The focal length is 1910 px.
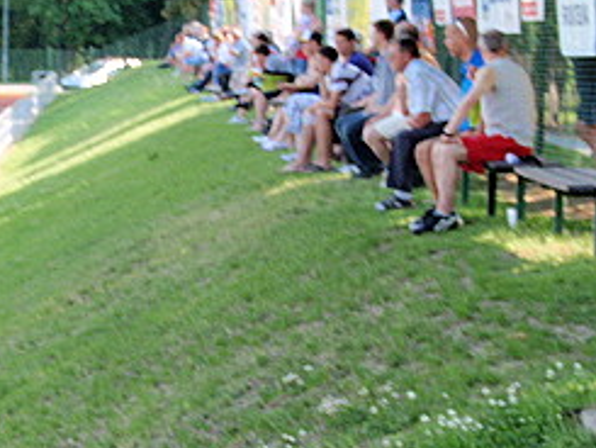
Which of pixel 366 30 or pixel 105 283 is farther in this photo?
pixel 366 30

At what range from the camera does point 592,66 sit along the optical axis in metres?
13.6

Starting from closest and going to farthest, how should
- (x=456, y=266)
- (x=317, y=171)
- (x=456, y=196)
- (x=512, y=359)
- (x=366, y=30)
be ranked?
(x=512, y=359) → (x=456, y=266) → (x=456, y=196) → (x=317, y=171) → (x=366, y=30)

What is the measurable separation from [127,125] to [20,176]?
2.49 metres

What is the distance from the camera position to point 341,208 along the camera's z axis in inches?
564

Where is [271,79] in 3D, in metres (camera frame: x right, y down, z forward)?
(-0.39, -2.11, 27.83)

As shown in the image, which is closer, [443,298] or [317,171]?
[443,298]

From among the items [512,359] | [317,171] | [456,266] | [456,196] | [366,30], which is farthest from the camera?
[366,30]

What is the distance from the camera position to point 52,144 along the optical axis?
126ft

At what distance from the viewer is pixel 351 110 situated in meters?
17.0

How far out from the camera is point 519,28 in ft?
49.0

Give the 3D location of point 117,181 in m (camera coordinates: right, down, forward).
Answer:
(-2.30, -0.54, 24.31)

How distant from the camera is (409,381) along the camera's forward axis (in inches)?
352

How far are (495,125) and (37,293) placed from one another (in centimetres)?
537

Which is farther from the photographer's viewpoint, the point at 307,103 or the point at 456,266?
the point at 307,103

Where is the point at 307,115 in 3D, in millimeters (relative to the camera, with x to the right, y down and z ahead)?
(89, -998, 17620)

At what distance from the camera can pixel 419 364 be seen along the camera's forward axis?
9301mm

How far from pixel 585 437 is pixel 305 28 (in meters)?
19.0

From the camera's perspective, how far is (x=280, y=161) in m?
19.2

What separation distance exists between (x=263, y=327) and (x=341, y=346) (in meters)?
1.24

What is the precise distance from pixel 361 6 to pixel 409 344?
12.8 meters

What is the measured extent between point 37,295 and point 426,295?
667 centimetres

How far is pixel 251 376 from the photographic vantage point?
400 inches
